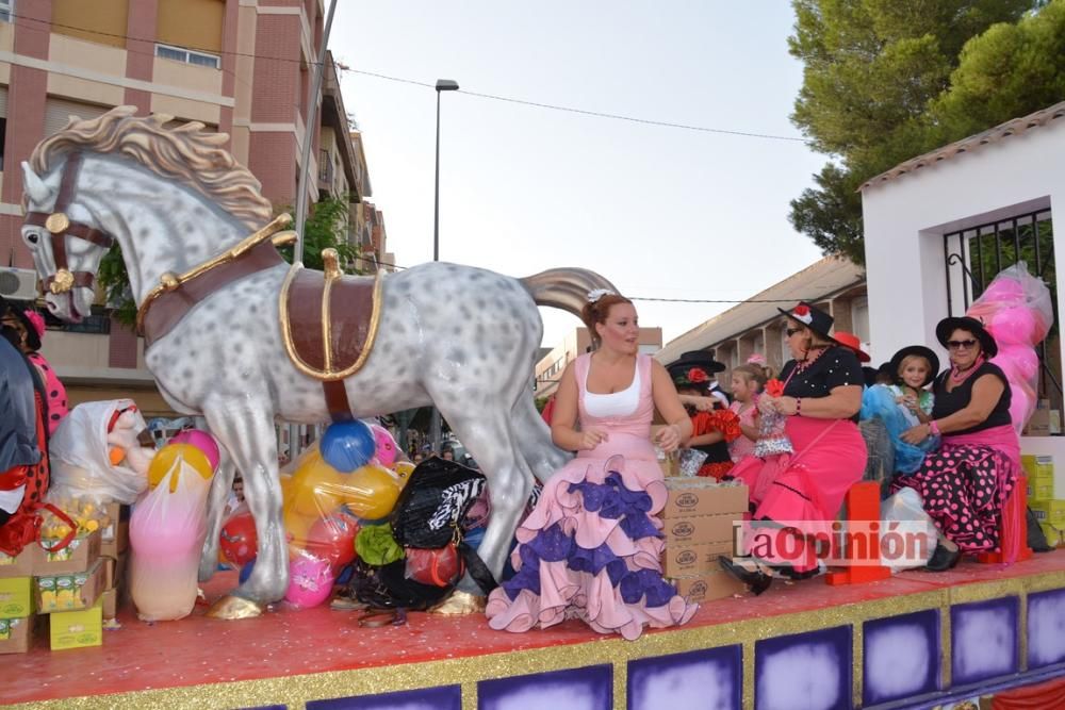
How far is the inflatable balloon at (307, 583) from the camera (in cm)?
318.4
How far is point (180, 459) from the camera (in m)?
2.957
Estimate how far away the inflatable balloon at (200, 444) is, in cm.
312.3
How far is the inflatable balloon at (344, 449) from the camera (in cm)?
325.6
